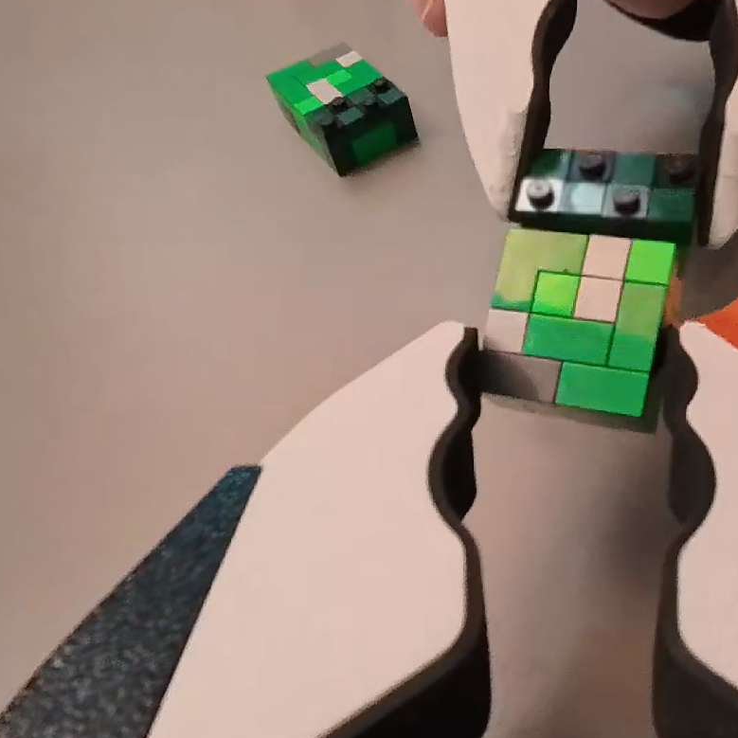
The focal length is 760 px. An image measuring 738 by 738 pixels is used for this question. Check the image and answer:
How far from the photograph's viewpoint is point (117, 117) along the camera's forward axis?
334 millimetres

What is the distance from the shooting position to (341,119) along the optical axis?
26.8 cm

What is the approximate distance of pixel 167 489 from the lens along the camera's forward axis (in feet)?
0.71

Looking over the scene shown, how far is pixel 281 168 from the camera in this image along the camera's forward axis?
11.37 inches

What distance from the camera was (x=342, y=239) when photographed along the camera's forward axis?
0.26 m

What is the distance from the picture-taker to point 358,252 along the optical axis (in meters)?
0.25

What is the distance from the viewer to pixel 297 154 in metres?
0.29
